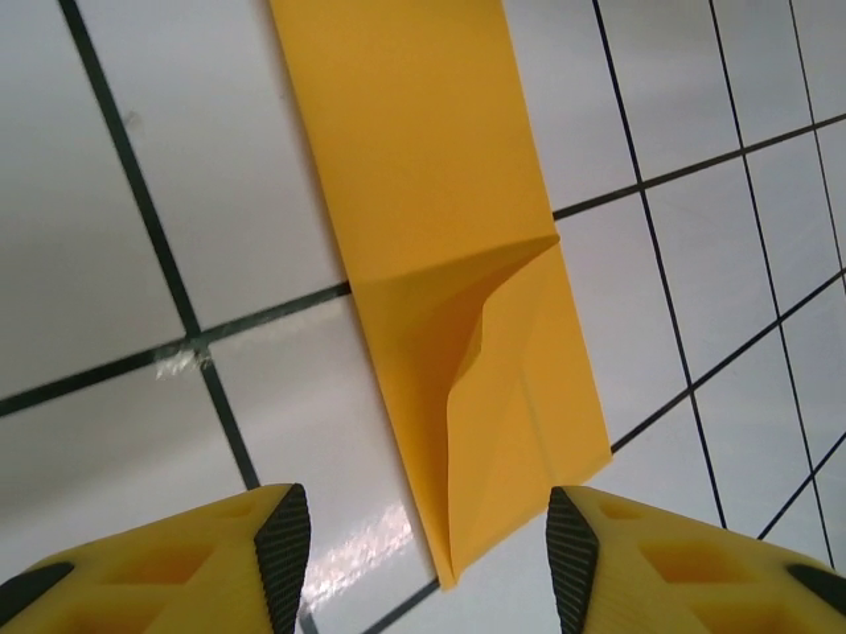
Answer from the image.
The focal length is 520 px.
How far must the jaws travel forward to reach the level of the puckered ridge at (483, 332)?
Estimated 3.7 inches.
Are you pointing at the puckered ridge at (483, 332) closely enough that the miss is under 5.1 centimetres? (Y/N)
Y
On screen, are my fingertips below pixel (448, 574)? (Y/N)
N.
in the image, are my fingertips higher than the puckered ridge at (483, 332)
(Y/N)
N.
